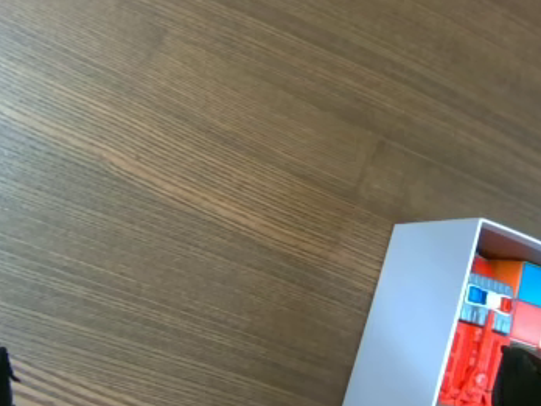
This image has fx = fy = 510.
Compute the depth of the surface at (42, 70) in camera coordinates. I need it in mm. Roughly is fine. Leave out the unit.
303
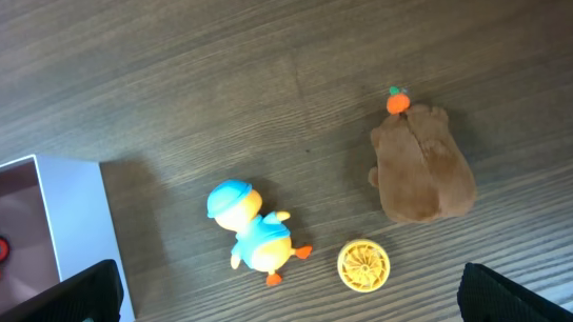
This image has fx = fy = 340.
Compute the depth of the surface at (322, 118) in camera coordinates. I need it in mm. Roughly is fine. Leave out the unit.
384
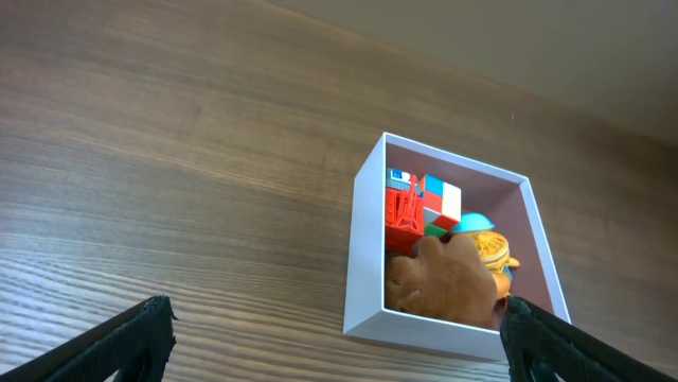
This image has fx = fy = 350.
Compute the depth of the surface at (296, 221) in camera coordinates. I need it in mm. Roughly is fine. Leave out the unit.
381
